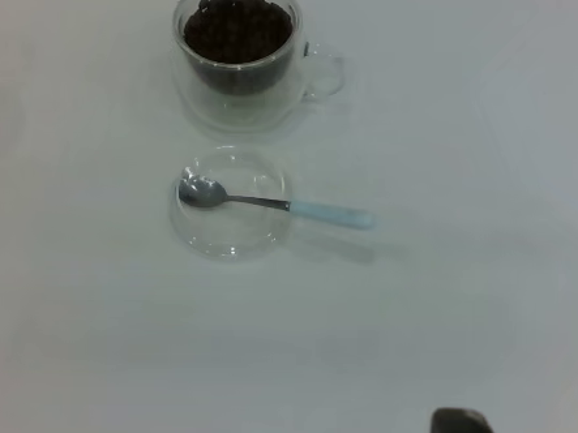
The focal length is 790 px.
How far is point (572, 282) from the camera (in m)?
0.52
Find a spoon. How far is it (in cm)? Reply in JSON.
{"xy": [200, 191], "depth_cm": 54.9}
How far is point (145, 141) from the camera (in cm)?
57.6
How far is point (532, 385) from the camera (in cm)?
48.6
